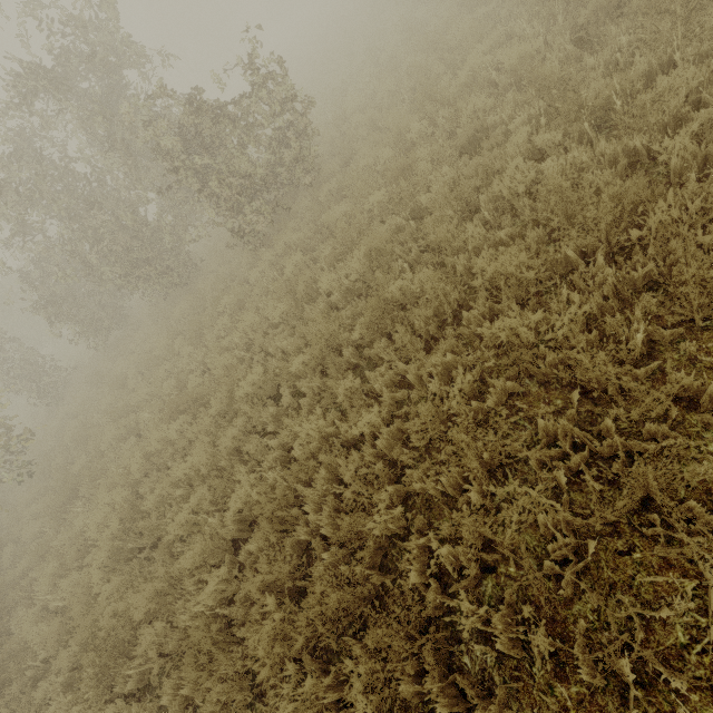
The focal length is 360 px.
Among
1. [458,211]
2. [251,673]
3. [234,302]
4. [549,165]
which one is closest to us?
[251,673]

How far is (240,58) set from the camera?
8398 millimetres

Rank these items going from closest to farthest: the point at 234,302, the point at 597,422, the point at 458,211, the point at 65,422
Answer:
the point at 597,422 → the point at 458,211 → the point at 234,302 → the point at 65,422

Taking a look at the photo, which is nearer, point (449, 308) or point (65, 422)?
point (449, 308)

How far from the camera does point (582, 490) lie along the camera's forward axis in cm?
294

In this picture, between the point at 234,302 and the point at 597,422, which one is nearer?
the point at 597,422

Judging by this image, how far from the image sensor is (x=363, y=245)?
6.40 metres

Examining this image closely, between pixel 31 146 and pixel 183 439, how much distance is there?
438 inches

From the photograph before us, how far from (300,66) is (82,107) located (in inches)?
762

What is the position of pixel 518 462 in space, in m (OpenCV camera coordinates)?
(1.52, 1.00, 3.35)

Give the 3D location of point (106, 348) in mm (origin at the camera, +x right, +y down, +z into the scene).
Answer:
(-11006, -368, 15688)

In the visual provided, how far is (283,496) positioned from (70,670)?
493 centimetres

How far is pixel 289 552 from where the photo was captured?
164 inches

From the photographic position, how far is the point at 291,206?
9516 mm

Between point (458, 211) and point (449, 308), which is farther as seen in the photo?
point (458, 211)

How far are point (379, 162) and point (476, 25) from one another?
3.53 meters

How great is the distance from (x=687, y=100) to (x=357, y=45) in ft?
51.9

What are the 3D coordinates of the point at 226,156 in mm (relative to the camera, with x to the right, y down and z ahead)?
(-3149, -4851, 8648)

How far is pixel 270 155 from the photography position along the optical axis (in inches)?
361

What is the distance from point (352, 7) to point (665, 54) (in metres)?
26.5

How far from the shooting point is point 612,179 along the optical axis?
13.4ft

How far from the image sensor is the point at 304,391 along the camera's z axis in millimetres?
5469
